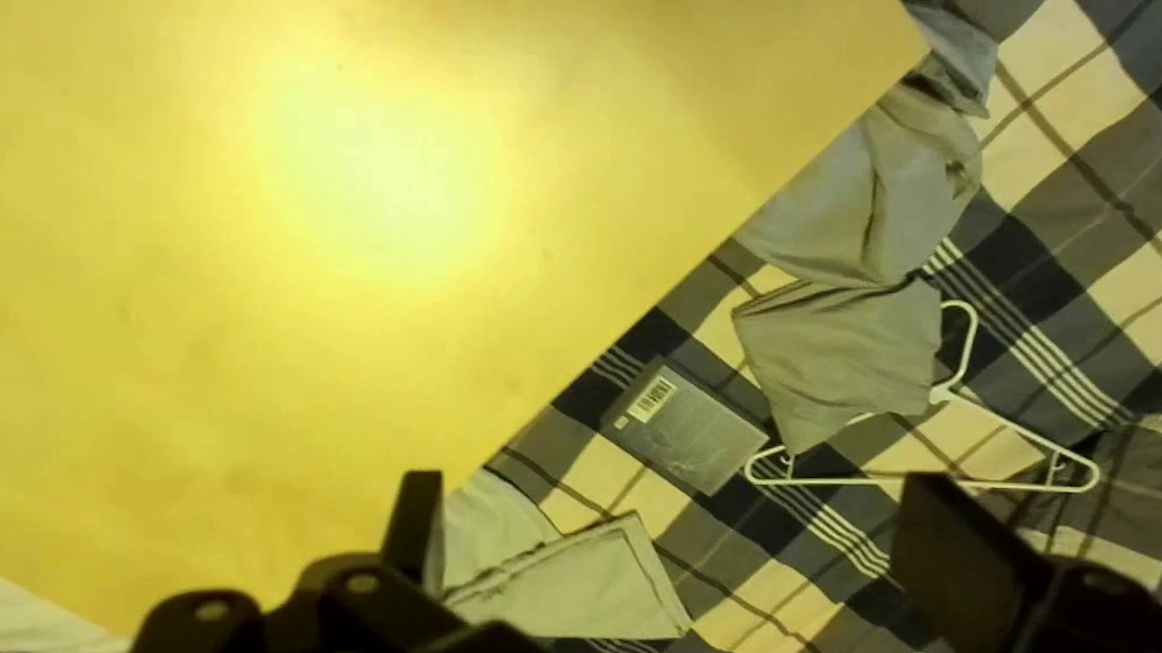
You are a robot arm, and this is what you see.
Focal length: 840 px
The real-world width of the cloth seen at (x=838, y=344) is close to 7.8 inches.
